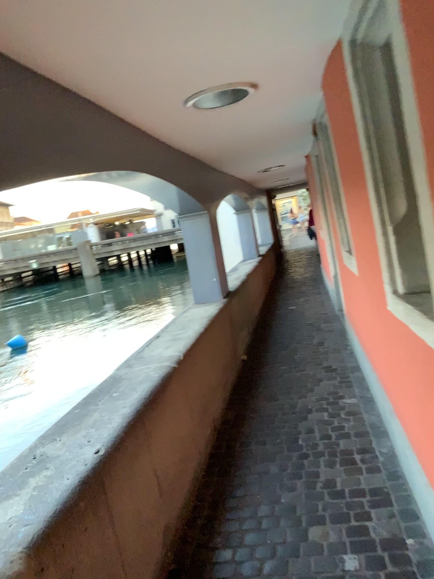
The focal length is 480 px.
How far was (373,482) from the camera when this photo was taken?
2.35m

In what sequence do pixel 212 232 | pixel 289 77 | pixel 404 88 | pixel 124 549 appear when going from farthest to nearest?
pixel 212 232
pixel 289 77
pixel 124 549
pixel 404 88

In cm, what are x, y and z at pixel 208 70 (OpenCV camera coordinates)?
(-3, -90, 205)

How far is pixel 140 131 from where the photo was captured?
2.78 metres

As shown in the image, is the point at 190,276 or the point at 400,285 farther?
the point at 190,276

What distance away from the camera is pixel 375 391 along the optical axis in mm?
3299

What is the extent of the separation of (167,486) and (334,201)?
2.96 metres

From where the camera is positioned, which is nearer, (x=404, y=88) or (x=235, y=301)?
(x=404, y=88)

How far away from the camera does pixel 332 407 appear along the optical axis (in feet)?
10.8

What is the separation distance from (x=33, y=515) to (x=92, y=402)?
90 cm

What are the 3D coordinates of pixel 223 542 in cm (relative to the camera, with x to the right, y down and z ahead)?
(3, 115, 214)

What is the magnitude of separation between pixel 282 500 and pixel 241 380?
1.81 metres

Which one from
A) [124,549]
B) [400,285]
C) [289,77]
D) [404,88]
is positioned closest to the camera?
[404,88]

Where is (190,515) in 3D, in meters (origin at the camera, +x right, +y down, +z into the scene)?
(-0.13, 1.14, 2.36)

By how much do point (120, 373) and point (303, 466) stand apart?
3.65ft

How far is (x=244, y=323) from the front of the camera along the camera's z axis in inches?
194

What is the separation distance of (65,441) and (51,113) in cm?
123

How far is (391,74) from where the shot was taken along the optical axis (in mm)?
1742

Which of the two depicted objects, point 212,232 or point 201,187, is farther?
point 212,232

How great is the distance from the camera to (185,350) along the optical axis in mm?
2982

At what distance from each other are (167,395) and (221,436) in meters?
0.89

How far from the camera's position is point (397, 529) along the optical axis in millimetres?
2014

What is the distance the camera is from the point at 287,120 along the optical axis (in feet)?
11.3
